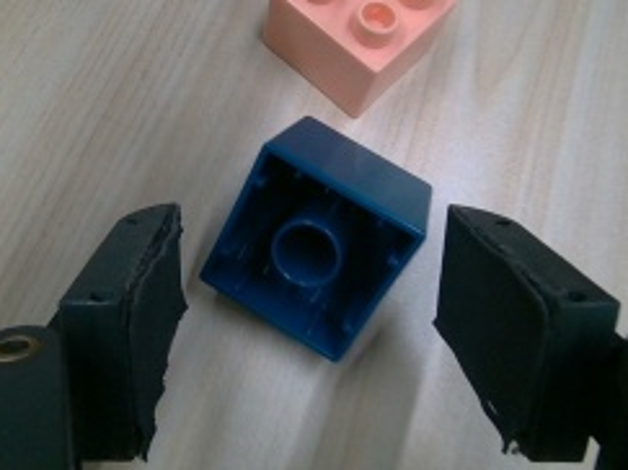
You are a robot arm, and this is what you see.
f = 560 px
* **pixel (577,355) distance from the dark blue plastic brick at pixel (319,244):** 0.04 m
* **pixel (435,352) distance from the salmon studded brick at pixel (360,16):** 0.07 m
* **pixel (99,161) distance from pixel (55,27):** 0.04 m
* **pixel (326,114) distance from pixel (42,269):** 0.07 m
